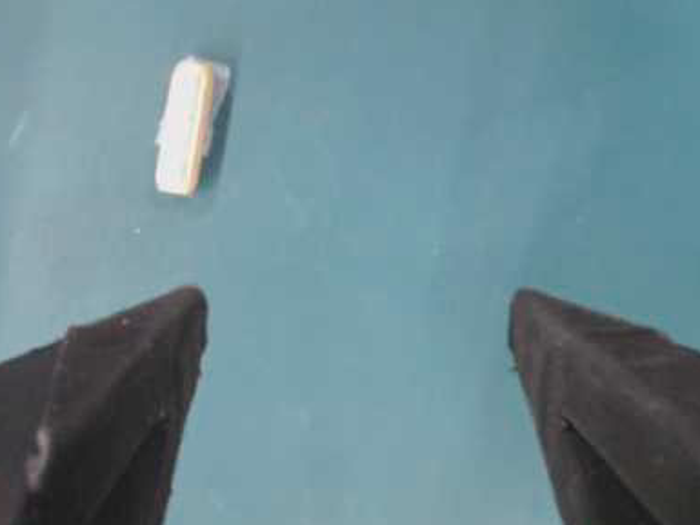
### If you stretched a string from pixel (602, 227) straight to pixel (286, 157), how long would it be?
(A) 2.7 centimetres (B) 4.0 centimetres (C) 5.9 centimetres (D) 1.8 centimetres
(C)

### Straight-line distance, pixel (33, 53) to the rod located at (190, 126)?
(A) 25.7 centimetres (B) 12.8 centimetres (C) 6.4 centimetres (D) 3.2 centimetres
(D)

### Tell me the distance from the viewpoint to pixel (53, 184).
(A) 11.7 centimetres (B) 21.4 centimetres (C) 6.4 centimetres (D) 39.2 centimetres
(B)

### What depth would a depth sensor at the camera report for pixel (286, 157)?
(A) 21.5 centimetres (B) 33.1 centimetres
(A)

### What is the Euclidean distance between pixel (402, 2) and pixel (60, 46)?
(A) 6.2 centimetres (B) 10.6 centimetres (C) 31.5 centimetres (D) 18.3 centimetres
(A)

